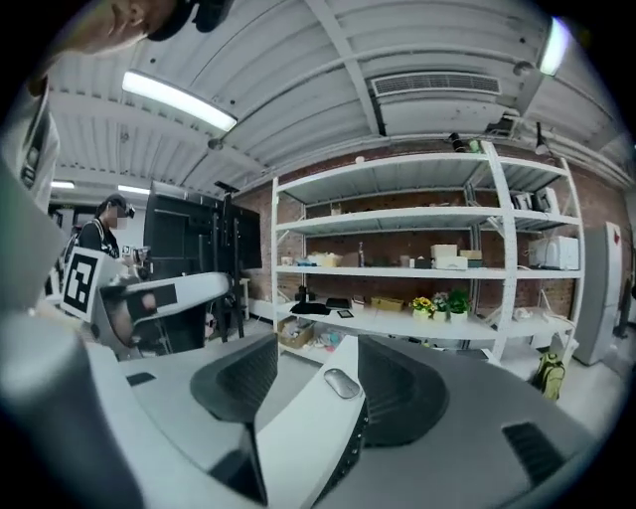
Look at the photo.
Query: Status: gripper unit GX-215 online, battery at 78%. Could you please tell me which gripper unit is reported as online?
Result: The gripper unit reported as online is GX-215.
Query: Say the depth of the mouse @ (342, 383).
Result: Approximately 0.35 metres.
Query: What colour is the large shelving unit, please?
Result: White
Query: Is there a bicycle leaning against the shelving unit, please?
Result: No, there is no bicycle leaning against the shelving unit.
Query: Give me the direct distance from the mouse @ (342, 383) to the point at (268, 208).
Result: Approximately 2.63 metres.
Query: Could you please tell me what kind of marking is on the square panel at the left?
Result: A black-and-white fiducial marker pattern
